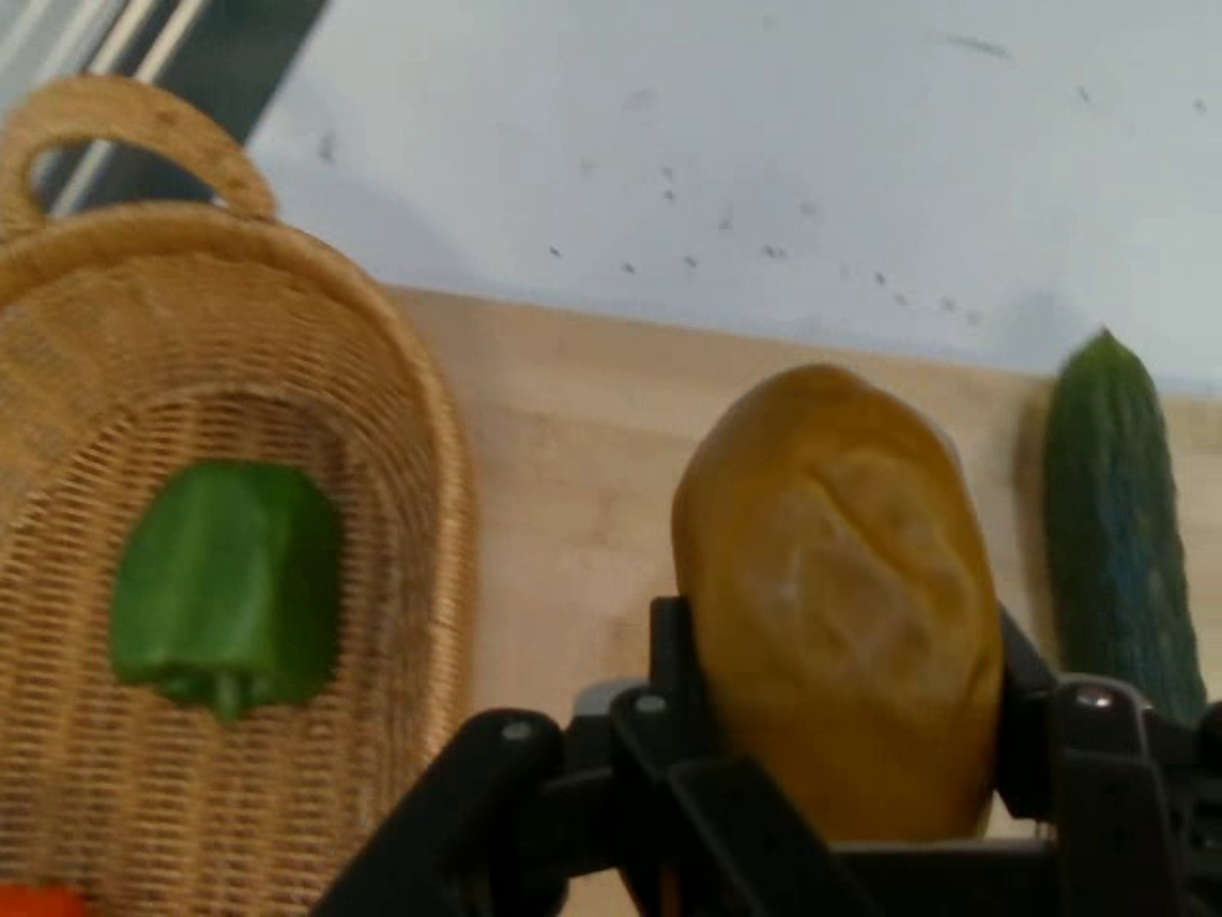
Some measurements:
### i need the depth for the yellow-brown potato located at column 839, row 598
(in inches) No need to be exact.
Roughly 6 in.

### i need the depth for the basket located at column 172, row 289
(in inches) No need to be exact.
Roughly 18 in.

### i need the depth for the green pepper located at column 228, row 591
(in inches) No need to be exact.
Roughly 15 in.

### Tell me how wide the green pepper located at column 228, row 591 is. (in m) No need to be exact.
Roughly 0.07 m.

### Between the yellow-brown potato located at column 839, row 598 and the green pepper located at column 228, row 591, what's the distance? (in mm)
Roughly 276 mm.

